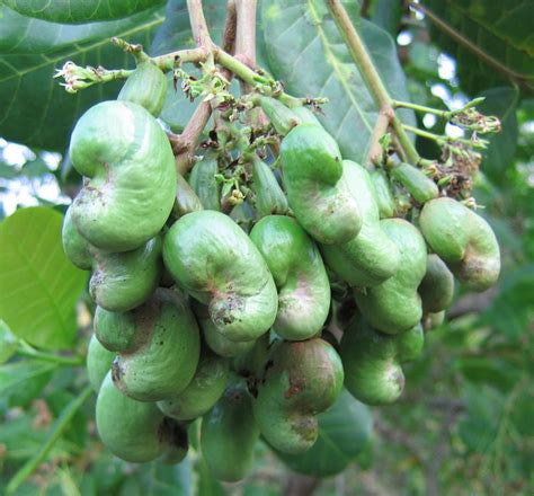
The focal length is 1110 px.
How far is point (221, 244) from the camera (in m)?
0.27
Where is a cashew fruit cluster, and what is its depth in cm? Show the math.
Position in the image: (252, 279)
Edge pixels: (90, 279), (496, 275)
Size in pixels = sqrt((496 - 90)^2 + (279 - 275)^2) = 406 px
Real size: about 10.7 cm
Depth = focal length * real size / size in pixels = 1110 * 10.7 / 406 = 29.3 cm
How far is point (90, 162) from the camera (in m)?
0.27
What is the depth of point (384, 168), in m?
0.34
